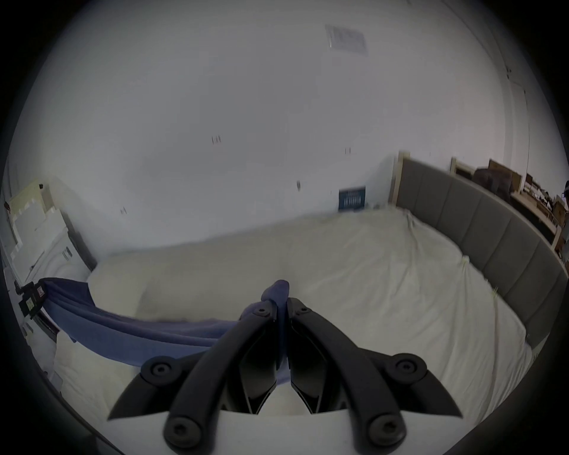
Input: distance from camera to the surface at (156, 142)?
Output: 54.0 cm
Input: Find the distance between the surface at (253, 254) and the camera.
Output: 64.3 cm
Input: The surface at (241, 227) — depth?
Output: 84.6 cm
Input: Please tell me the depth of the surface at (348, 224) as seen from the camera.
Output: 72.8 cm
Input: which one closer to camera, the surface at (179, 305) or the surface at (174, 216)?
Output: The surface at (179, 305)
Input: How far is the surface at (376, 246) from me, looking through this camera?
Output: 58.1 cm
Input: Could you tell me how far apart the surface at (253, 254) and the surface at (156, 142) really are?
Output: 67.0 cm
Input: How far apart are the surface at (241, 227) and the surface at (174, 216) in real space, point to point?
Output: 35.5 cm
